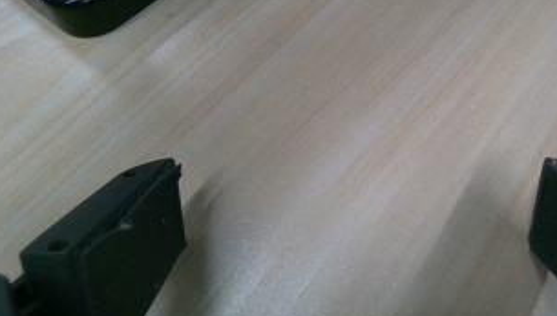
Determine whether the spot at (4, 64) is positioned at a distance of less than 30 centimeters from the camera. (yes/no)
Yes.
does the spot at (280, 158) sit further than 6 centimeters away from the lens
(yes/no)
Yes.
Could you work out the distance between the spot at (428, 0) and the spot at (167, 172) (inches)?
Around 4.2 inches.
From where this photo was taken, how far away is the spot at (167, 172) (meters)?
Around 0.082 meters.
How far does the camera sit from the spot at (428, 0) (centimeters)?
Around 13.3 centimeters.
